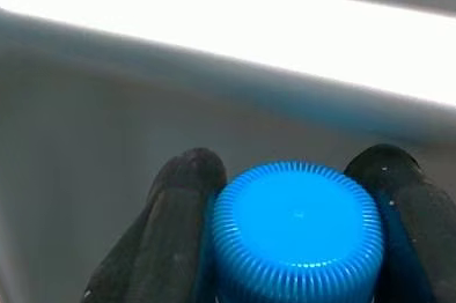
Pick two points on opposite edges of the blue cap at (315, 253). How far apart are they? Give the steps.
Physical size ≈ 2.6 cm
Opposite edges: (215, 253), (382, 253)
Size in the image = 382 − 215 = 167 px
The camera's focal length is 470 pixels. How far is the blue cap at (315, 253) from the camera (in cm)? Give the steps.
Distance from the camera = focal length × physical size / size in the image = 470 × 2.6 / 167 = 7.3 cm
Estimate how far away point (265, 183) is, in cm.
8.2
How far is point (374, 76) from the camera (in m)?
0.080
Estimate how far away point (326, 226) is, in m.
0.074
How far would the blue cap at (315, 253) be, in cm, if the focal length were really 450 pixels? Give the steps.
Distance from the camera = focal length × physical size / size in the image = 450 × 2.6 / 167 = 7.0 cm
